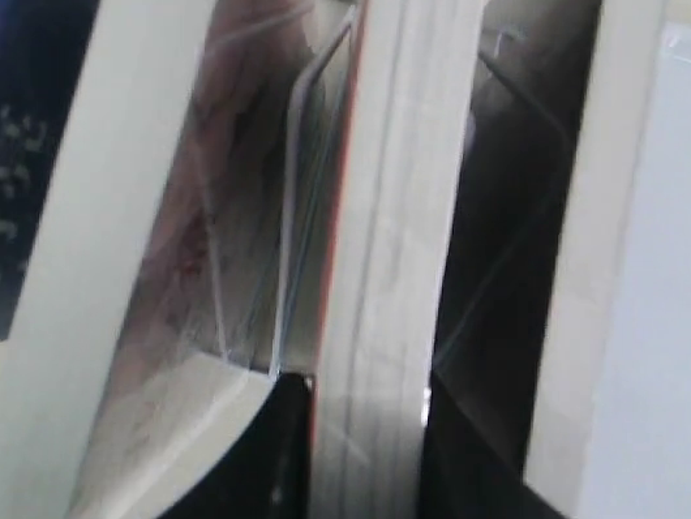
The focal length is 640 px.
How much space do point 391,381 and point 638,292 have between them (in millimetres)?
280

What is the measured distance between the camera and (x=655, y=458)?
1.070 feet

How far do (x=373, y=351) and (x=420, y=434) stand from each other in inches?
0.50

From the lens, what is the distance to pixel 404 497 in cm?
7.7

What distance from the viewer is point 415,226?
86mm

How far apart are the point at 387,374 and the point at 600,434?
0.919ft

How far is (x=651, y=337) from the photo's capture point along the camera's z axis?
1.071 feet

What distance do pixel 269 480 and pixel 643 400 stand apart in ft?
0.977

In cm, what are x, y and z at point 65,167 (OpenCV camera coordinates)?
(-4.3, -1.4, 10.0)

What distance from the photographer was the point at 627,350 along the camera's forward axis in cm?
32.6

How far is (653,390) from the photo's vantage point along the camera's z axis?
1.071 ft

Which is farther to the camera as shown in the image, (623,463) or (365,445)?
(623,463)

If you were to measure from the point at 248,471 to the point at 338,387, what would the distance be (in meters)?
0.015

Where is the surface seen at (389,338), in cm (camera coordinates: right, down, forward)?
(0.6, 1.1, 8.6)

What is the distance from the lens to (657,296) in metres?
0.327

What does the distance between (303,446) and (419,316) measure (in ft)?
0.080

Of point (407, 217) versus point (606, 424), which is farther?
point (606, 424)

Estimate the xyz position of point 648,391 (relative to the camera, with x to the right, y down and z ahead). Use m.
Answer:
(0.154, 0.067, 0.326)

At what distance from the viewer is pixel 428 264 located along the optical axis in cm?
8.6

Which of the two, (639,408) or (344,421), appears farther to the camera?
(639,408)

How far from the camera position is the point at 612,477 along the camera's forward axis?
1.070ft
